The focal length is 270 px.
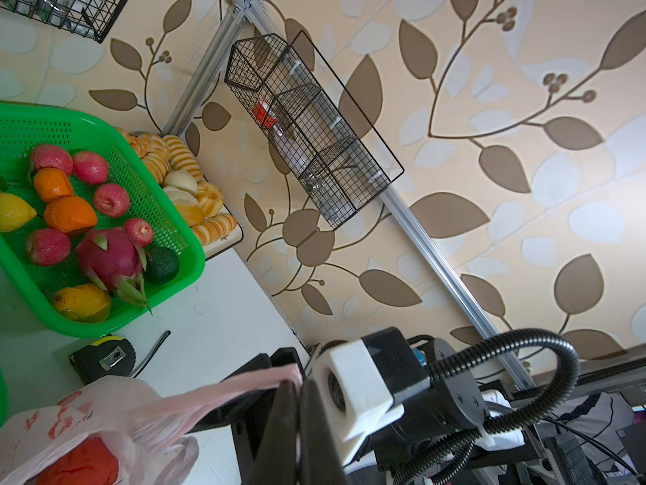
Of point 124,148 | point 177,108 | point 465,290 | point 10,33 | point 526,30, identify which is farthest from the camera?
point 177,108

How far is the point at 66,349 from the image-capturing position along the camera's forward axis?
1.199ft

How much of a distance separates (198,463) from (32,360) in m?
0.284

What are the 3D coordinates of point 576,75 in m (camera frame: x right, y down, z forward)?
(0.407, -0.253, 0.476)

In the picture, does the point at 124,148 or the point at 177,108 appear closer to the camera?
the point at 124,148

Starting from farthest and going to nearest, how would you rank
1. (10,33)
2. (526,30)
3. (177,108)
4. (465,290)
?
(177,108) > (465,290) > (526,30) > (10,33)

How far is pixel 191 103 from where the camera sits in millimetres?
708

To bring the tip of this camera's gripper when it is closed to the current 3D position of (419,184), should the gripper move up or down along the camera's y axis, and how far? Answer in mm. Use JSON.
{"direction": "up", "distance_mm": 165}

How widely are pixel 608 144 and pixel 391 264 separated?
1.327 feet

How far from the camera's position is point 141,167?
516 millimetres

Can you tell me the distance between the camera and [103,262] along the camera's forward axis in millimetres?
384

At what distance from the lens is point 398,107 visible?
0.567m

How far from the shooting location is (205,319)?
562 millimetres

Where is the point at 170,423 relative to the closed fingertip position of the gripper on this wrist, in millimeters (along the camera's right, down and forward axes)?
(-75, 43, 49)

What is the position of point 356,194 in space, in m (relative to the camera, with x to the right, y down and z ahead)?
(0.071, -0.100, 0.613)

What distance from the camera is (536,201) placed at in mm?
538

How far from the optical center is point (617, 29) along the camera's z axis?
1.474 ft

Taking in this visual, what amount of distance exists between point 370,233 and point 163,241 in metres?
0.463

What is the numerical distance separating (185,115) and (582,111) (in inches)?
33.84

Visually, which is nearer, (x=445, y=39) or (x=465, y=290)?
(x=445, y=39)

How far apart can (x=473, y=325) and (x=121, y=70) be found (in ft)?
3.010

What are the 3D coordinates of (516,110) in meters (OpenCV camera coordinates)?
(0.339, -0.219, 0.511)

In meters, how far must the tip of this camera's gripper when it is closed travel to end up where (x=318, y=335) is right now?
0.741

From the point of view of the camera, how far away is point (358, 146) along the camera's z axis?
583 millimetres

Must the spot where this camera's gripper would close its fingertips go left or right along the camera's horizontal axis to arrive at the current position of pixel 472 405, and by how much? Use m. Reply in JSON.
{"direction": "right", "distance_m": 0.112}

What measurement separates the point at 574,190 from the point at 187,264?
718 mm

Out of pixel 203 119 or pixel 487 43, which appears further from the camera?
pixel 203 119
